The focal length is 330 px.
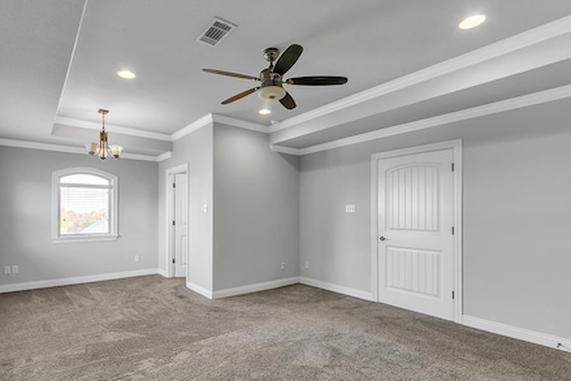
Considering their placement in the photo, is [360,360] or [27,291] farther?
[27,291]

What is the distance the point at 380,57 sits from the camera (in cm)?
320

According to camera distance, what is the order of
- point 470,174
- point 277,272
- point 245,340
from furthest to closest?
1. point 277,272
2. point 470,174
3. point 245,340

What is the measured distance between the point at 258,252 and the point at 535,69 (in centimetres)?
384

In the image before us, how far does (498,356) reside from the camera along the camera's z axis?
3122 mm

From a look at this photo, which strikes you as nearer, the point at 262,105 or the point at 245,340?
the point at 245,340

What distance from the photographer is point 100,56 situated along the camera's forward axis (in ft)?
9.23

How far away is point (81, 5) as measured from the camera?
5.82 feet

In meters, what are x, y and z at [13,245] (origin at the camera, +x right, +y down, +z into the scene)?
(-4.45, 0.89, 4.73)

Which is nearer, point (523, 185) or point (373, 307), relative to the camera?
point (523, 185)

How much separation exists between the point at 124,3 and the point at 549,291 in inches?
175

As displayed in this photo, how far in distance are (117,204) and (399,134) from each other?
4980mm

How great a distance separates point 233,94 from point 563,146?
3342mm

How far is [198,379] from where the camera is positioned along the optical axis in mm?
2395

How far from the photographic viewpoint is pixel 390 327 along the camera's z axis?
3.80 metres

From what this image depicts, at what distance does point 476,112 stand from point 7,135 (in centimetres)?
644

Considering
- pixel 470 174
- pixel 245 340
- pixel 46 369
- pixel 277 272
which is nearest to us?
pixel 46 369

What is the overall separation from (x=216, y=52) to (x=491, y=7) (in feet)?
6.68

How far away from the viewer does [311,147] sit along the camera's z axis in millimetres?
5757

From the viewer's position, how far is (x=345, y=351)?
3.07 m

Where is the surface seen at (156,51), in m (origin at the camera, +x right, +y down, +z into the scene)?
(-1.14, -1.21, 2.79)

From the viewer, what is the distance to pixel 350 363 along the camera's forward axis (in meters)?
2.84

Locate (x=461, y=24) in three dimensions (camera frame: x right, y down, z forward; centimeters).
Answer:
(128, -123, 273)
